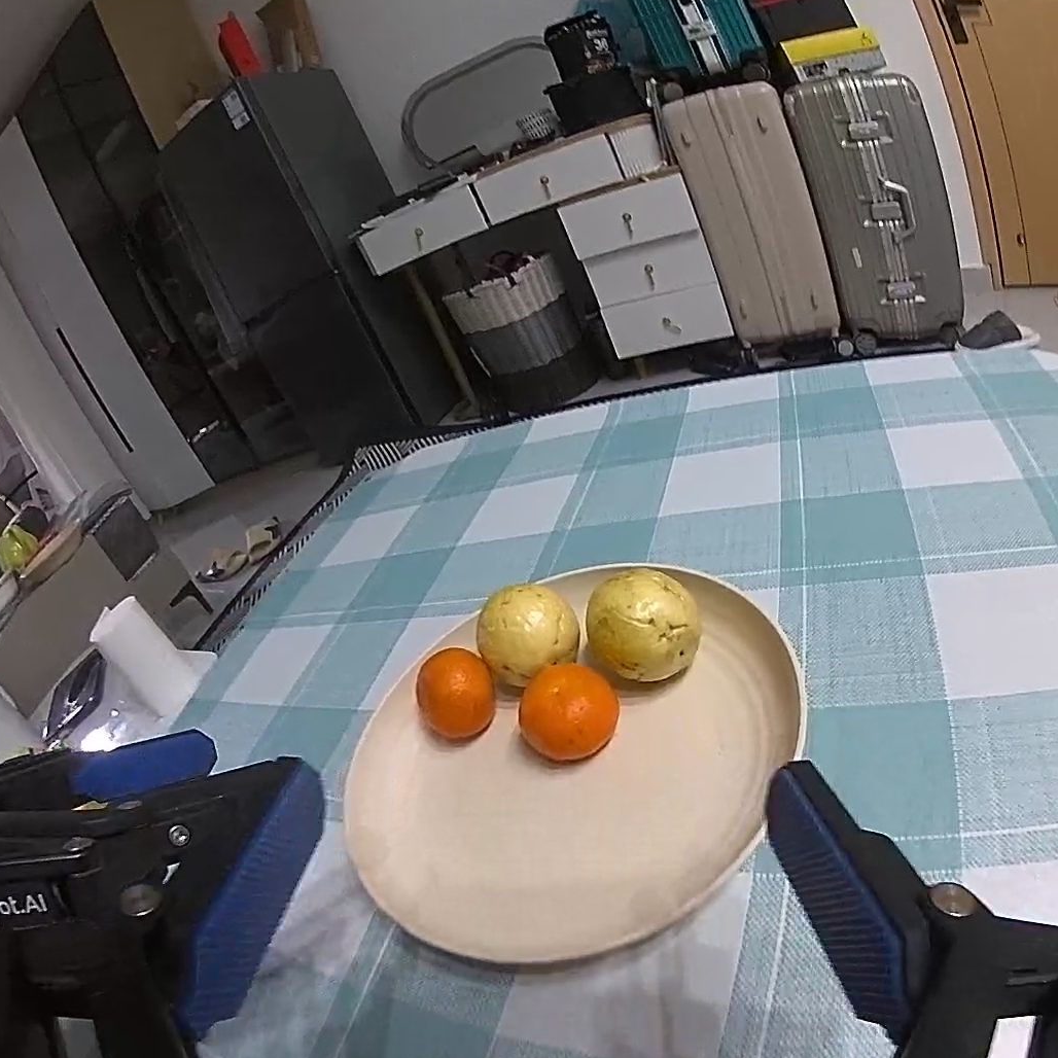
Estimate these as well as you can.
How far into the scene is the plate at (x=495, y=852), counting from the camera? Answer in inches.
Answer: approx. 9.4 in
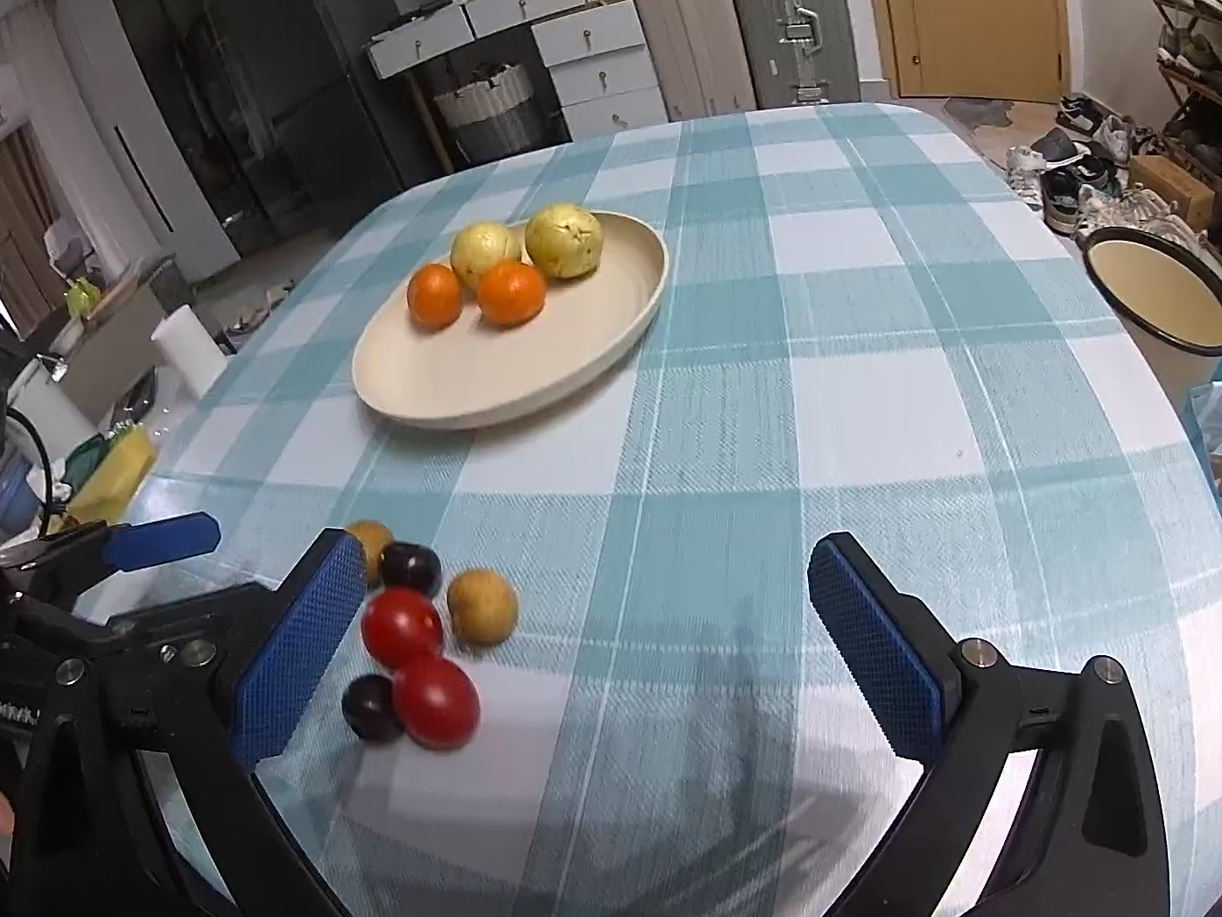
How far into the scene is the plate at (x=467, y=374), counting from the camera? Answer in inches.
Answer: approx. 11.7 in
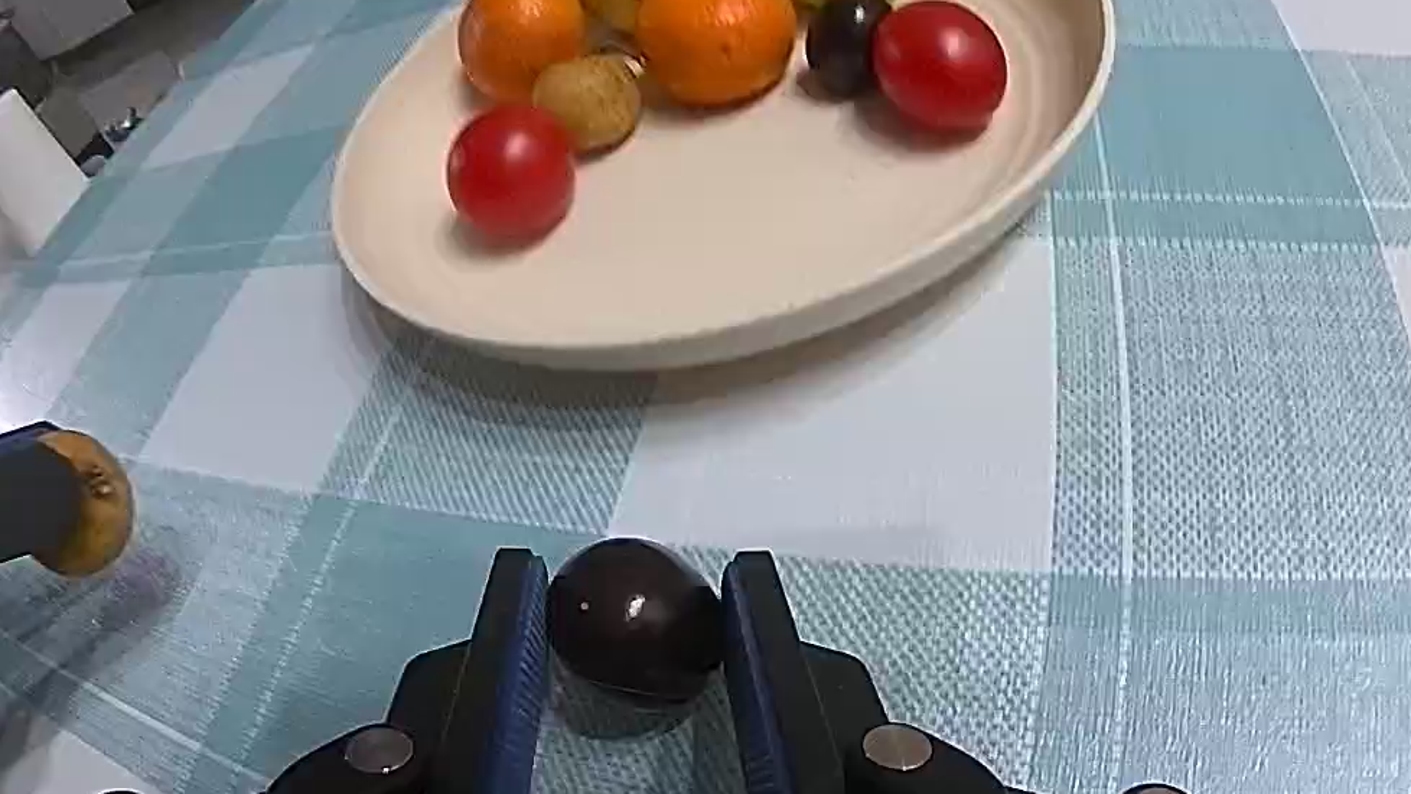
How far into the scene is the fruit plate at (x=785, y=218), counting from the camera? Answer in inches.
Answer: approx. 7.4 in
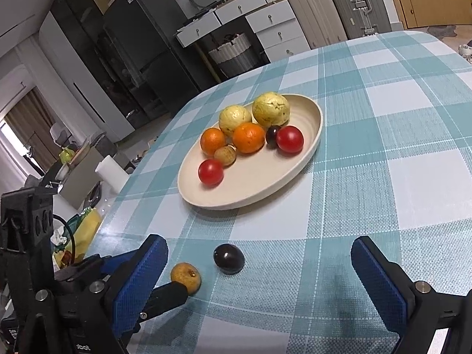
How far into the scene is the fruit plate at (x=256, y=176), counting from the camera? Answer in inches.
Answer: approx. 10.0 in
